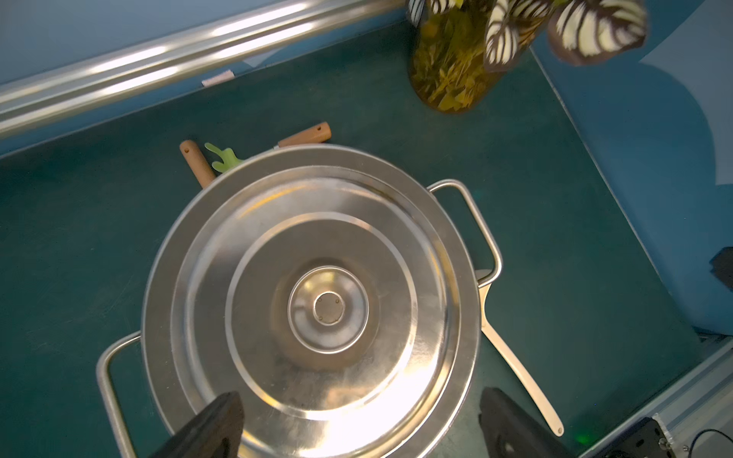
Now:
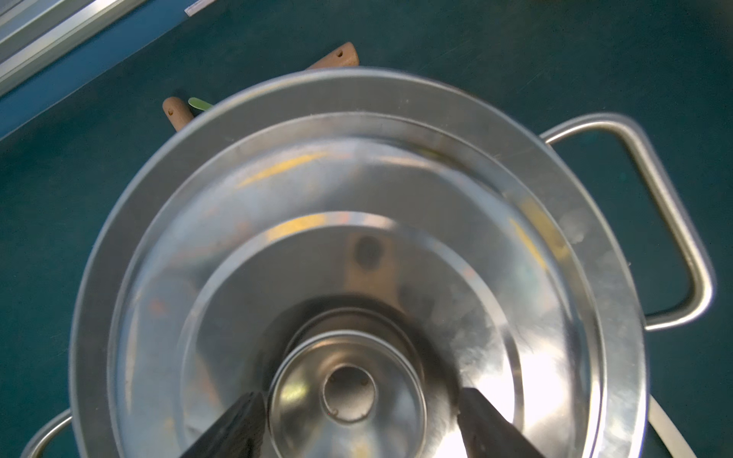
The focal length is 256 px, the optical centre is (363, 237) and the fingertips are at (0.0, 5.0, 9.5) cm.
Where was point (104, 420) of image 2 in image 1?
[165, 335]
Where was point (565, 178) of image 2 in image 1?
[438, 208]
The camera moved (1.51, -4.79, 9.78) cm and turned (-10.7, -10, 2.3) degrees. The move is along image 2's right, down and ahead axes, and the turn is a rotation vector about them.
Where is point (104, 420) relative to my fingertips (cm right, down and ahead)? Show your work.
Same point in image 1: (165, 335)
Lens distortion: small
Without the rotation = (165, 335) rotated by (10.7, 10, -2.3) degrees = (238, 282)
Shift in y = 282 − 420 = -138 px
Pixels from centre = 282 − 237 = 45 px
Depth = (focal length × move down − pixels from centre × move ahead) / shift = (256 × (-4.79) − 45 × 9.78) / (-138) = (-1226.24 − 440.1) / (-138) = -1666.34 / (-138) = 12.1 cm
Right of the camera ≈ -12.3 cm
Down from the camera ≈ 8.1 cm
From the fingertips = (right, down, depth) − fingertips = (-12.3, 8.1, 12.1) − (0.0, 5.0, 9.5) = (-12.3, 3.1, 2.6) cm
Would closing now pinch that exact spot? no
